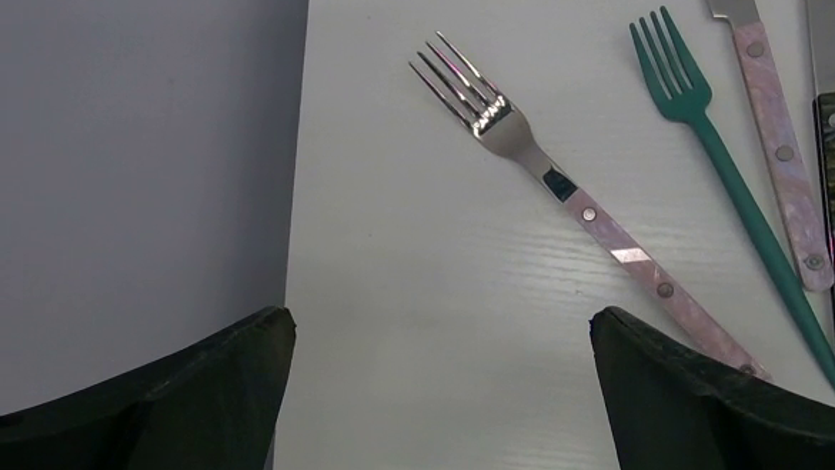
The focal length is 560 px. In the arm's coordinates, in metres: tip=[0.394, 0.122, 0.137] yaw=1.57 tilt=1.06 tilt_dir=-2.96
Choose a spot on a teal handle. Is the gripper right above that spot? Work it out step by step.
Teal handle: pixel (765, 243)
Where the gripper would land: (530, 321)
Gap right in the image ≈ 0.101 m
Gap up in the image ≈ 0.030 m
Image right, in the arm's axes = (cos(yaw), sin(yaw)) = (cos(1.57), sin(1.57)) = (0.001, 1.000)
Image up, in the arm's axes = (-sin(yaw), cos(yaw)) = (-1.000, 0.001)
Move = gap right * image right + gap up * image up = 0.101 * (0.001, 1.000) + 0.030 * (-1.000, 0.001) = (-0.030, 0.101) m
New position = tip + move = (0.394, 0.122) + (-0.030, 0.101) = (0.364, 0.223) m
Length of the move = sqrt((-0.030)^2 + 0.101^2) = 0.105 m
Lined up (within 0.02 m)? 0.105 >= 0.02, so no
